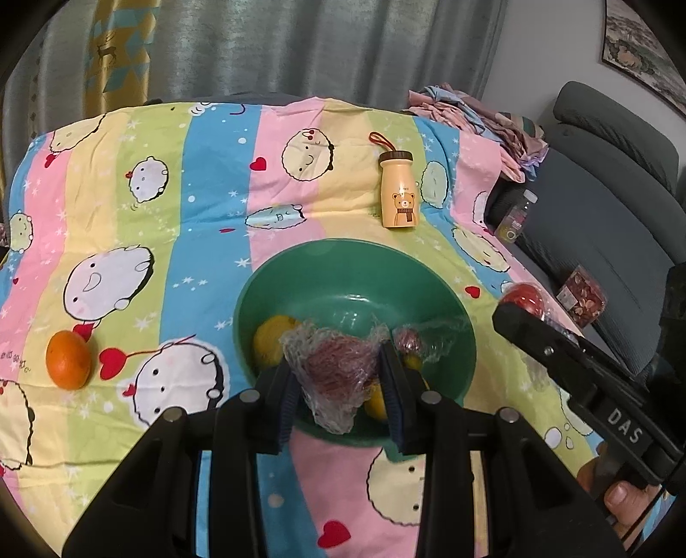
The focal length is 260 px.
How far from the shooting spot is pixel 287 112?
38.1cm

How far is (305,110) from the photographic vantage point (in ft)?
1.223

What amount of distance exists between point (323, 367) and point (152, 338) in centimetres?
23.7

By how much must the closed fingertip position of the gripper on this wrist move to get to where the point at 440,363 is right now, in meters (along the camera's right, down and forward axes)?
(0.091, 0.044, 0.098)

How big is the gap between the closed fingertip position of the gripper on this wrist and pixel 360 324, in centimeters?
16.7

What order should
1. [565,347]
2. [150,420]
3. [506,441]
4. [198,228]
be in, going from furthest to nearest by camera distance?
[198,228], [150,420], [565,347], [506,441]

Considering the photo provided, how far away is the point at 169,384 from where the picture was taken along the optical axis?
0.646ft

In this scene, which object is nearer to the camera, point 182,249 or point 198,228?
point 182,249

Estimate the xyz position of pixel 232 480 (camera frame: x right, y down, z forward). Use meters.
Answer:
(-0.026, 0.046, 0.044)

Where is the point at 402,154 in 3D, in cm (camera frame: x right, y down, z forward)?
(10.4, -22.3, 42.0)

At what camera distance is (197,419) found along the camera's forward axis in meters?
0.069

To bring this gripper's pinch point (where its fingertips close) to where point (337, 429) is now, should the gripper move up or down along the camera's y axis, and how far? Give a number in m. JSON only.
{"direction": "down", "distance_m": 0.033}

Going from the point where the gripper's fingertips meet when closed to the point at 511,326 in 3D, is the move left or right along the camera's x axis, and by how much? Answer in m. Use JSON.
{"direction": "right", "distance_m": 0.088}

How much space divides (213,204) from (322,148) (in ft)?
0.690

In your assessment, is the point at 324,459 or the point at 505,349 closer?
the point at 324,459

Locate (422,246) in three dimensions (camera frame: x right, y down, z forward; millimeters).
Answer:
(140, -61, 452)

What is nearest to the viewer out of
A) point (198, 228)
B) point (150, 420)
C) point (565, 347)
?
point (565, 347)

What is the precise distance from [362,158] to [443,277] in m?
0.259

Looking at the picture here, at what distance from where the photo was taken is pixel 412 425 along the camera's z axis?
0.070 m

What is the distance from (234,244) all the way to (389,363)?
33.5 centimetres

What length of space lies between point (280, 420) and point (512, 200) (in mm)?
781

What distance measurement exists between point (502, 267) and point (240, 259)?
509 millimetres

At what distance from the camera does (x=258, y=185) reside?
1.302 feet

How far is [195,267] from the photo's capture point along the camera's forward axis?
12.45 inches

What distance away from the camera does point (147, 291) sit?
26.6cm

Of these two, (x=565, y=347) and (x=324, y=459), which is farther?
(x=324, y=459)

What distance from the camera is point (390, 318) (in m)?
0.304
